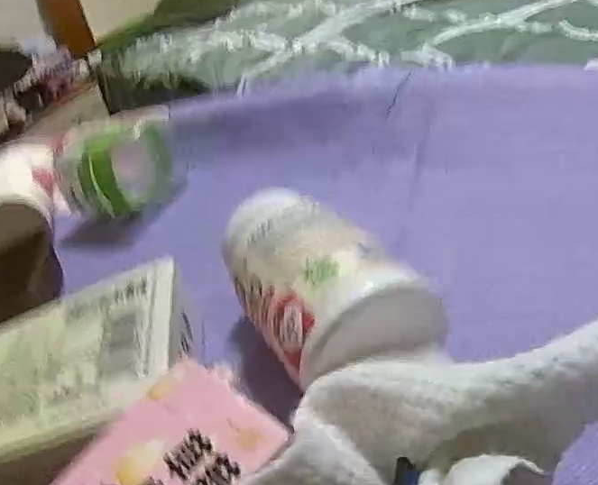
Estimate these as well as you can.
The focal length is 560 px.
How far into the scene is pixel x=468, y=379, counting from the camera? Use m.

0.101 m

How far into the scene is pixel x=361, y=52, counting from the camera? Use m.

0.967 m

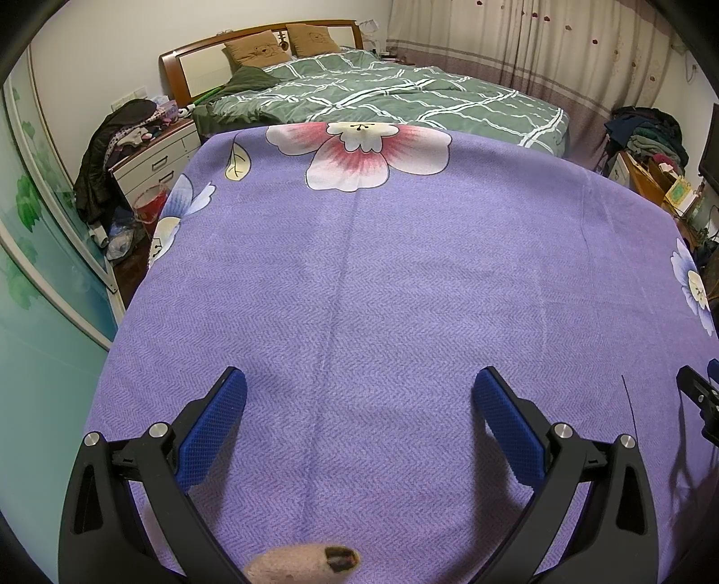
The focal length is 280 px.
How far into the scene is pixel x=357, y=124, counting from the camera? Use m.

0.219 m

How far into the scene is pixel x=315, y=94, counting from the camera? Use m.

0.941 m

